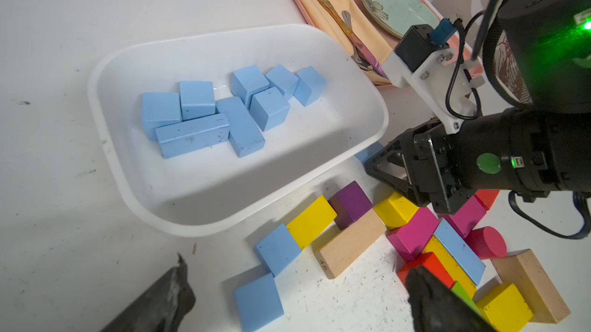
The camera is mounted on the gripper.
If I poke the right side of the yellow block near 312,221, as seen in the image, does it move closer to the pink block near 410,237?
No.
To grab the plain wooden block near 519,269 from the side while staying clear of the pink block near 410,237, approach from its right or left side, camera's view?
Right.
Camera's view: is leftward or rightward the way to push the plain wooden block near 519,269 so it ends up touching the yellow block near 312,221?
Leftward.
